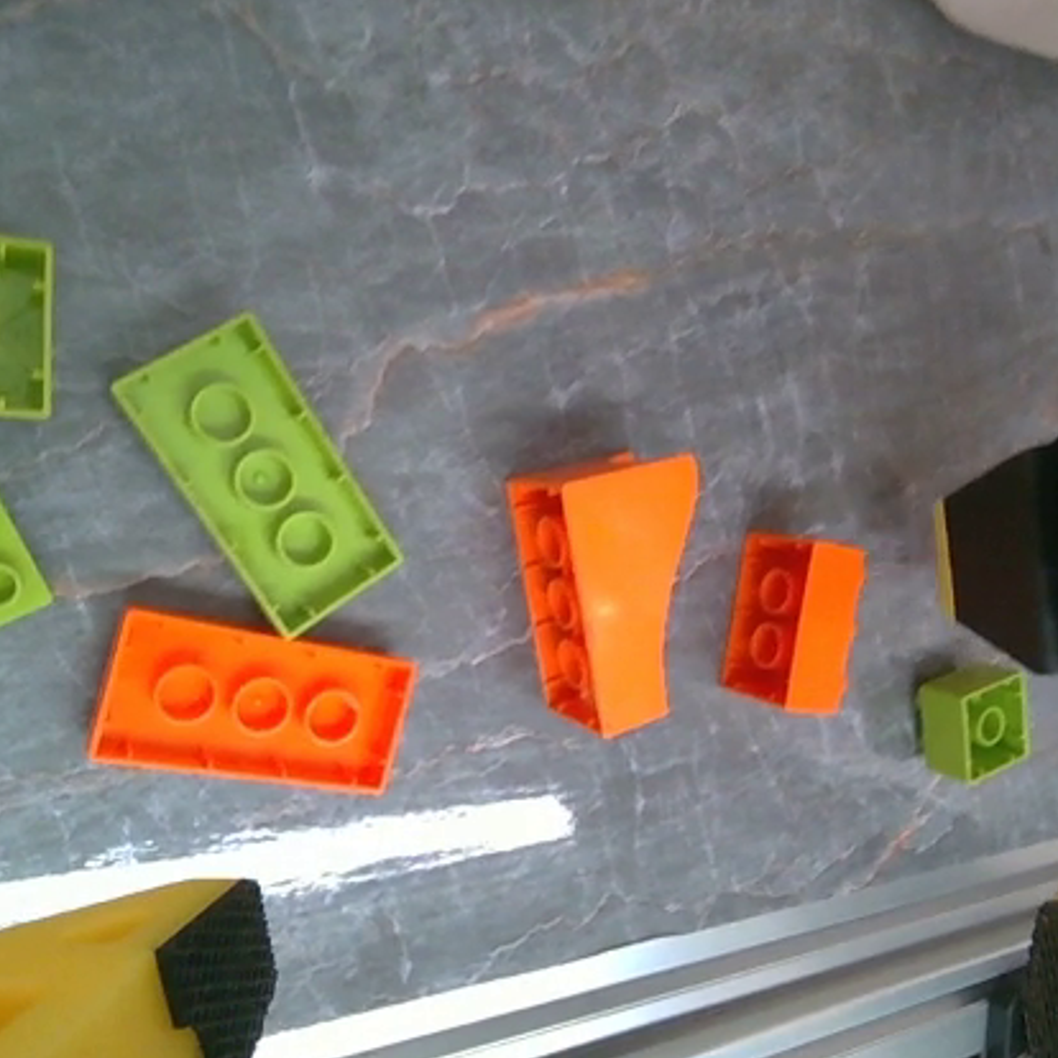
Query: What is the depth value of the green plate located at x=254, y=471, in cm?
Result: 21.7 cm
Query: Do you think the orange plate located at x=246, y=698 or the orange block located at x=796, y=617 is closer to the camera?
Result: the orange plate
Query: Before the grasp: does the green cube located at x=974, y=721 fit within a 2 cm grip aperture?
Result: no
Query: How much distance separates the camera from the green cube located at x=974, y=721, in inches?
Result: 13.3 in
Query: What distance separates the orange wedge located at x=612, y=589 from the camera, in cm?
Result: 24.2 cm
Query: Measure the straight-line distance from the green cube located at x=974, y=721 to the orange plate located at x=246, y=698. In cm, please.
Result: 23.2 cm
